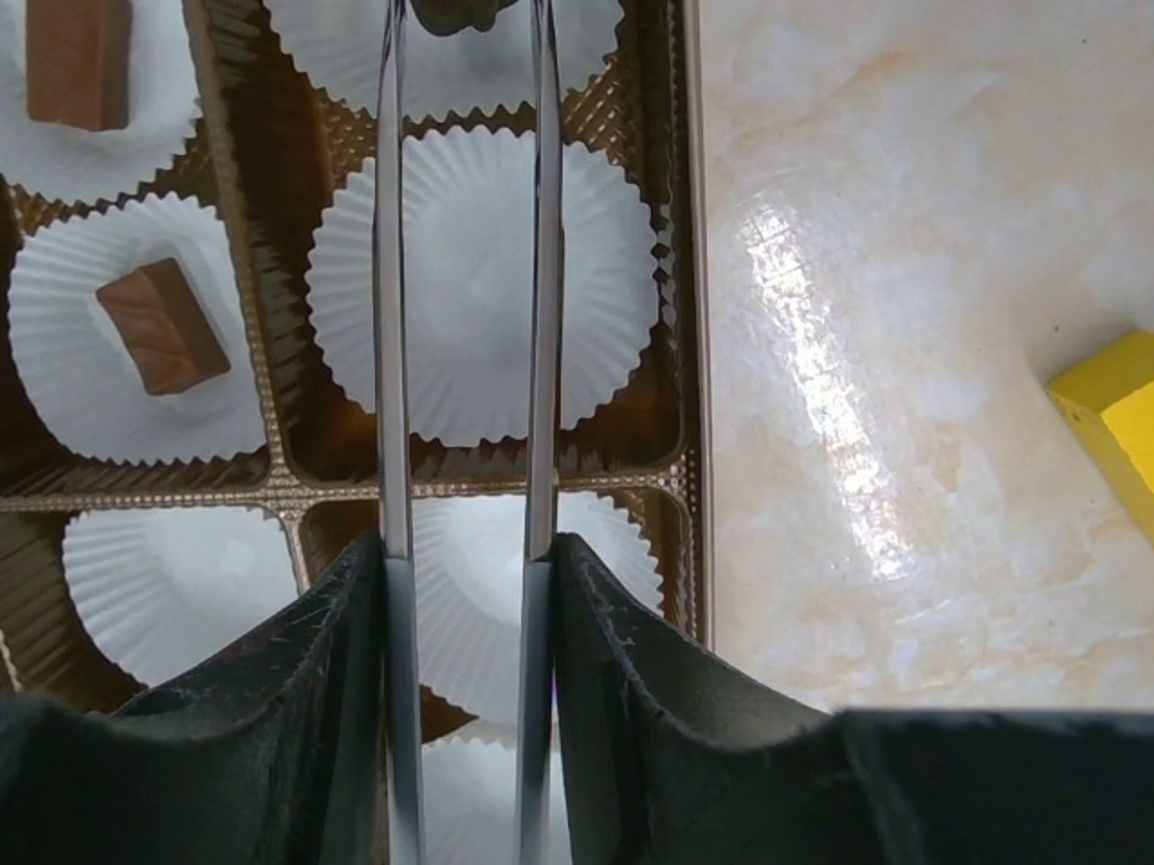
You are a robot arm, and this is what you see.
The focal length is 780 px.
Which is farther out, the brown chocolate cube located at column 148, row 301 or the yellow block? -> brown chocolate cube
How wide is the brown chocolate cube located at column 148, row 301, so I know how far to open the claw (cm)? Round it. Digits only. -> 2
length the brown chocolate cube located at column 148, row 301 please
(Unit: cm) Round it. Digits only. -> 3
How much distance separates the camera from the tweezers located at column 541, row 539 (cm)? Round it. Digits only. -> 13
